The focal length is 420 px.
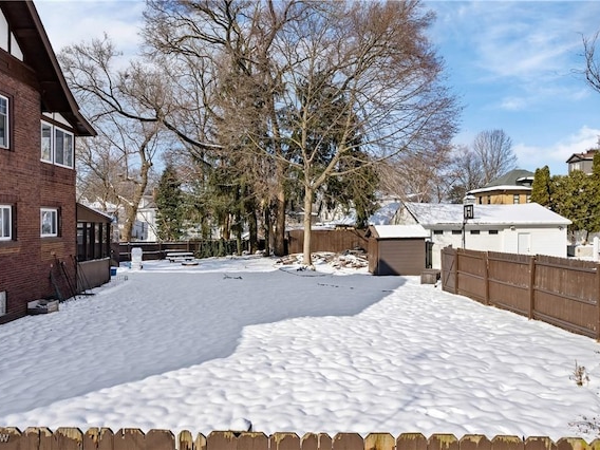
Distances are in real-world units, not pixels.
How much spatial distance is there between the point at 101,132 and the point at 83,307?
27.6 meters

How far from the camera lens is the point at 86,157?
3567 cm

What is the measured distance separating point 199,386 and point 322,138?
62.8 ft

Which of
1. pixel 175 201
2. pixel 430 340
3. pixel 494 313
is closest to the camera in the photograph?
pixel 430 340

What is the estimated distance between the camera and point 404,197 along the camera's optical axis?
22399mm

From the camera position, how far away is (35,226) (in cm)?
1061

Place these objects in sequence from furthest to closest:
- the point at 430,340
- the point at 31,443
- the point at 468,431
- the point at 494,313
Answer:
the point at 494,313, the point at 430,340, the point at 468,431, the point at 31,443

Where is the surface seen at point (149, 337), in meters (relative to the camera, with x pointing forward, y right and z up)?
(8.01, -2.92, -2.18)

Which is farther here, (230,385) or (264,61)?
(264,61)

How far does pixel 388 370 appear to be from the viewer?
245 inches

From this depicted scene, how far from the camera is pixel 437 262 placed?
21.5 m

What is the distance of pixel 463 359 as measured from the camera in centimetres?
672

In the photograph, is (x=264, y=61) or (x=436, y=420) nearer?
(x=436, y=420)

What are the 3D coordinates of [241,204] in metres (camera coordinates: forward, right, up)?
(28.85, -4.08, 1.44)

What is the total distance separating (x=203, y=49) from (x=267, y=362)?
27.8 meters

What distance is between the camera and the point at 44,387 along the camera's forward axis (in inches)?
214

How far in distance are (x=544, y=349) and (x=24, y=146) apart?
12080 mm

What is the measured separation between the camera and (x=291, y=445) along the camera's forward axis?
2308 millimetres

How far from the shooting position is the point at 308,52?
21894 mm

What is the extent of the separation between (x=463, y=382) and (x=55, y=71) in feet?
38.3

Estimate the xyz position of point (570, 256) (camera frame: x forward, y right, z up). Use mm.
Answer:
(28796, 18300, -2098)

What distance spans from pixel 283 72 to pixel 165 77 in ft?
37.9

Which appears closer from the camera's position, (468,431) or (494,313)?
(468,431)
